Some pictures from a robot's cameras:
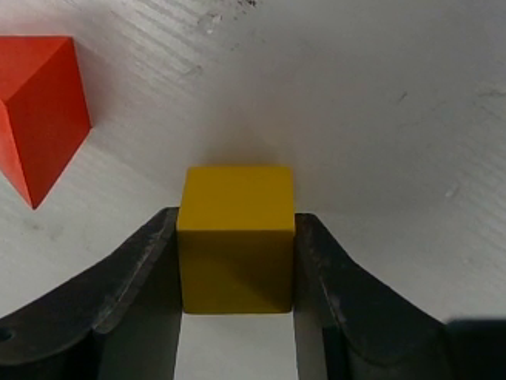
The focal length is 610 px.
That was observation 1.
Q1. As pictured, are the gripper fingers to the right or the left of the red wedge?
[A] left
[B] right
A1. B

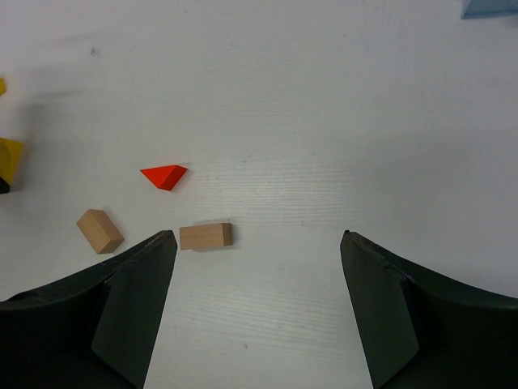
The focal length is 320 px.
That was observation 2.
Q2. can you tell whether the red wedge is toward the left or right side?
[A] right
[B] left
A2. B

